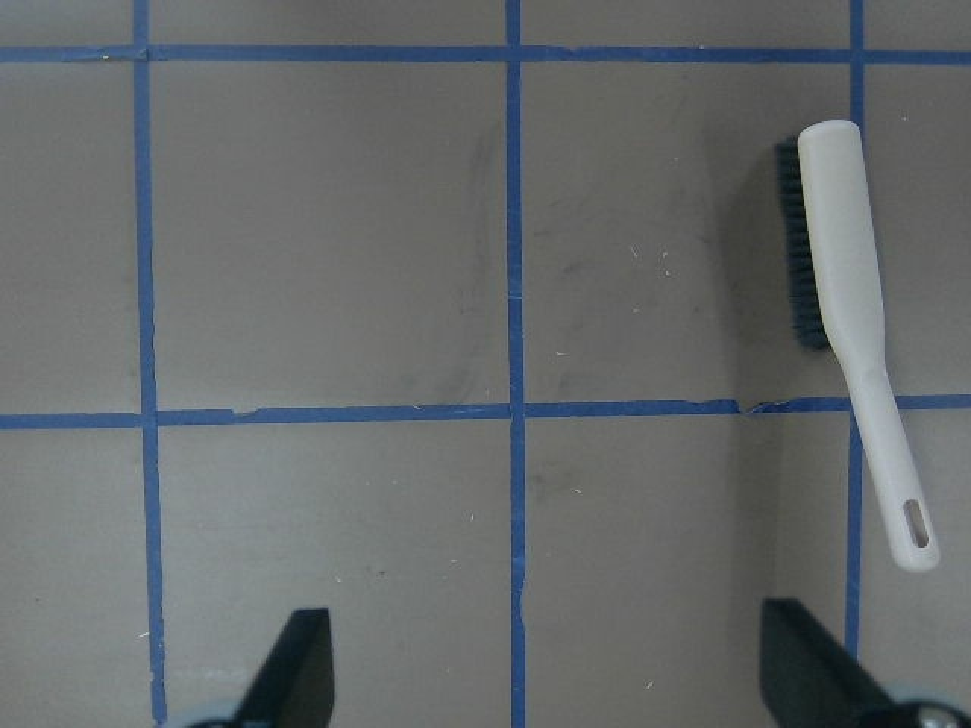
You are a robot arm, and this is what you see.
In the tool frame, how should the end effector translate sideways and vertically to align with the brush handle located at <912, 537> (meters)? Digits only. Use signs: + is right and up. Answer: (0.231, -0.066)
